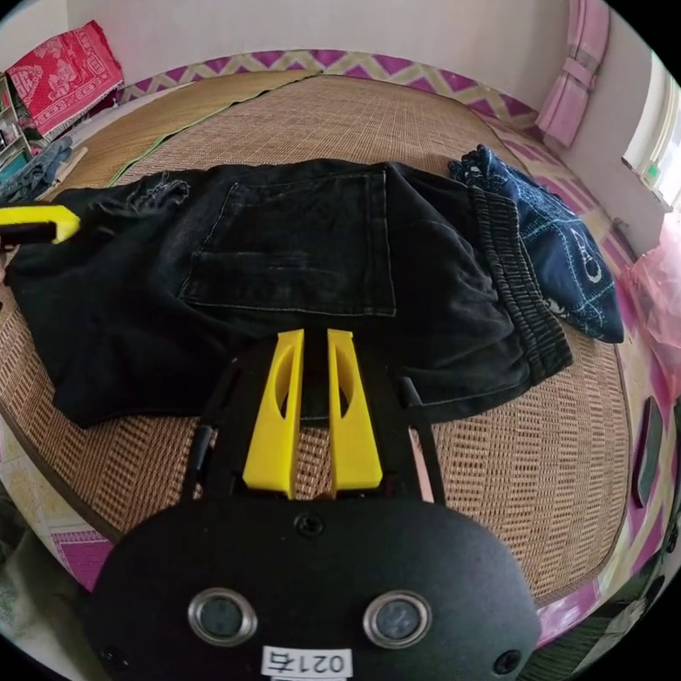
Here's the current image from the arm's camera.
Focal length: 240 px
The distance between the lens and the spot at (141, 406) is 0.24m.
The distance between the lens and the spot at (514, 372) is 0.28m.
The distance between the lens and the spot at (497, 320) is 0.28m.
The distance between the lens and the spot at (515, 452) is 0.28m.
